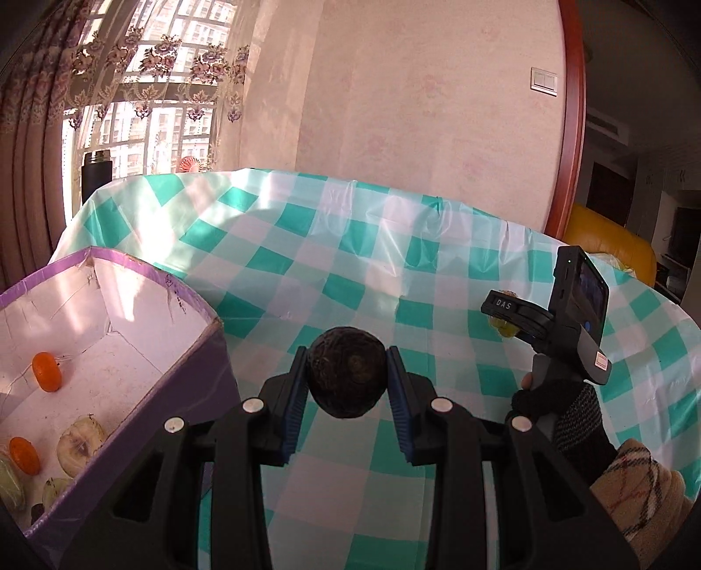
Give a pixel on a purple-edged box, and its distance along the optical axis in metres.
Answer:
(132,271), 0.191 metres

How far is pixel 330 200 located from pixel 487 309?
1.026 feet

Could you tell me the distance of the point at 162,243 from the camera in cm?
30.5

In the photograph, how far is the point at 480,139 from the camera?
0.675 meters

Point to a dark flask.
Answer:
(96, 173)

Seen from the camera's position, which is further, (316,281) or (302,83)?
(302,83)

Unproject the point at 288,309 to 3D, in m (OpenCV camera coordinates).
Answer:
(-0.081, 0.028, 0.347)

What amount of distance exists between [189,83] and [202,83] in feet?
0.176

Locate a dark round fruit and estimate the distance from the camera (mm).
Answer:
(347, 372), 100 mm

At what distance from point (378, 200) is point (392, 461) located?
37.9 cm

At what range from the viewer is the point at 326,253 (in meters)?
0.434

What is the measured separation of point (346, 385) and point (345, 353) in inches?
0.51

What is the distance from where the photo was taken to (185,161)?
630 millimetres

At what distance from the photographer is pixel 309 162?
861mm

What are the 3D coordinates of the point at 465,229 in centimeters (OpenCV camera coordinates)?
(19.7, -9.9, 42.5)

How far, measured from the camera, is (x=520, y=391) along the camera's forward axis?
202 millimetres

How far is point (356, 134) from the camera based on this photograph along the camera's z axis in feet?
2.993

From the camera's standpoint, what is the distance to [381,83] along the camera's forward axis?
78.0 cm

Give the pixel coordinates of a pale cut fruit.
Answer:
[81,445]

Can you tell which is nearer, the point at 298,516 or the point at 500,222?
the point at 298,516

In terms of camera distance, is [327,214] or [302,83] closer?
[327,214]

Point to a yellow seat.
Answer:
(609, 245)
